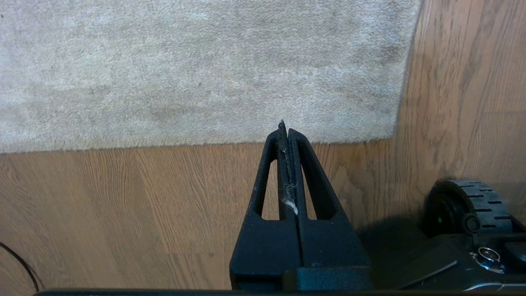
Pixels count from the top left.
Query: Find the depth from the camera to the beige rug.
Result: 18 inches.
